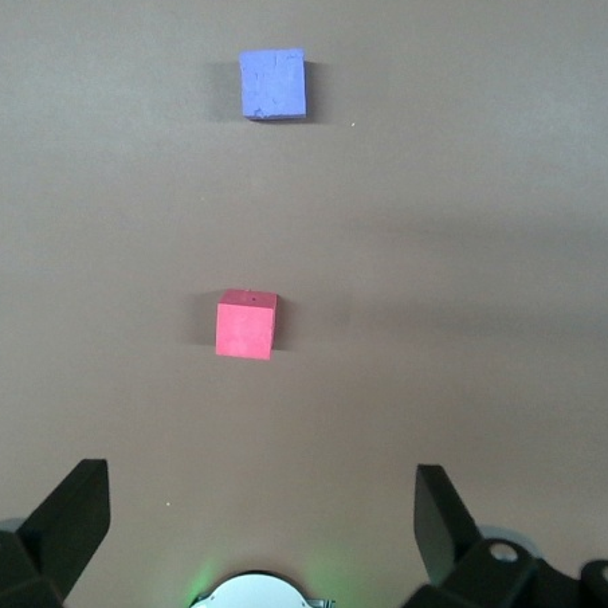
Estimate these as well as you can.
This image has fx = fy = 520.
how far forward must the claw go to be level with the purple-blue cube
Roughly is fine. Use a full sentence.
The fingertips would draw even with the purple-blue cube after a forward move of 352mm.

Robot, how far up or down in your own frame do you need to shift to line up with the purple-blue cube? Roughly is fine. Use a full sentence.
For the arm to point straight at the purple-blue cube, its up/down shift in the gripper's own frame is 245mm up.

